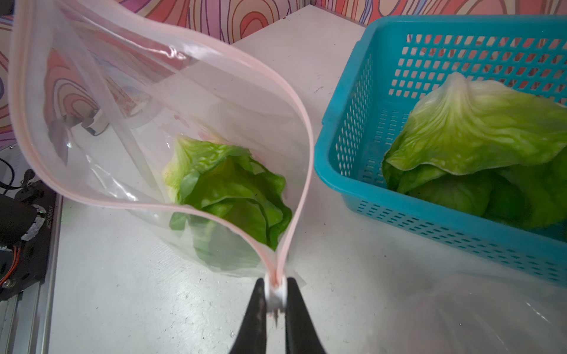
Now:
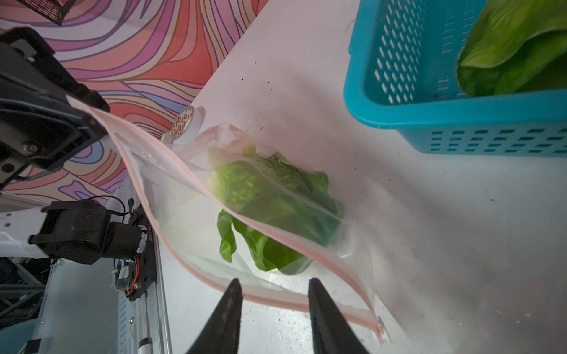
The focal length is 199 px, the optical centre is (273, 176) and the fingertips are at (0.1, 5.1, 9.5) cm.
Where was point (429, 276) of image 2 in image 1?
[338, 307]
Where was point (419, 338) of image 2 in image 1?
out of view
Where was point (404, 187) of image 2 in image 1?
[333, 232]
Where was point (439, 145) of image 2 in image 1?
[362, 209]
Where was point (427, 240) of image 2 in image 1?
[341, 278]
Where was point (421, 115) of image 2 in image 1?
[356, 189]
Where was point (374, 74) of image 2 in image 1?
[335, 145]
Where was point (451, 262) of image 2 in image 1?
[354, 298]
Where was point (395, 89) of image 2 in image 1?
[343, 159]
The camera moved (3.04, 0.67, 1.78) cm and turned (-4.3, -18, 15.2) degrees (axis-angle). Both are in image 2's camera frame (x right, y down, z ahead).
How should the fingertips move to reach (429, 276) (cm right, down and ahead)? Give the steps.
Match in image 1: (338, 307)
Lens distortion: small, but non-square pixels can throw off triangulation
Estimated depth ≈ 15.9 cm
Right of the camera ≈ 12.6 cm
Down from the camera ≈ 7.5 cm
Offset = (right, down, depth) - fingertips = (12.6, 7.5, 15.9) - (0.1, 5.1, 9.5) = (12.5, 2.4, 6.4) cm
Between the fingers? no
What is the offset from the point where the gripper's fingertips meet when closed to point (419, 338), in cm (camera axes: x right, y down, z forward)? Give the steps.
Match in image 1: out of view, so can't triangulate
Estimated depth ≈ 15.0 cm
Right of the camera ≈ 11.0 cm
Down from the camera ≈ 11.5 cm
Offset = (right, down, depth) - fingertips = (11.0, 11.5, 15.0) - (0.1, 5.1, 9.5) = (10.9, 6.4, 5.5) cm
Between the fingers? no
